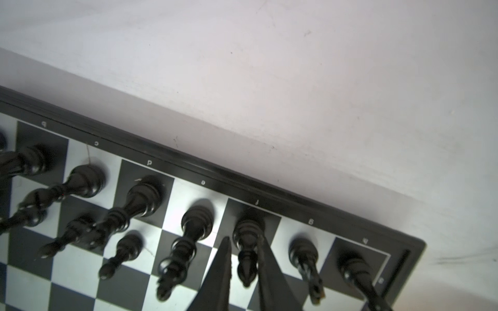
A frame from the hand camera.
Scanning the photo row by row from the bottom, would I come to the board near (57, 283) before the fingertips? Yes
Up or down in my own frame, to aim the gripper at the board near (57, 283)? Down
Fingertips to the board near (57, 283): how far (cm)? 14.9 cm
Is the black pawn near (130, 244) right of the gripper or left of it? Left
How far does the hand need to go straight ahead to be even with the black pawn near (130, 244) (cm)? 1.3 cm
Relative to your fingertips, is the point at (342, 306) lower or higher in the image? Lower
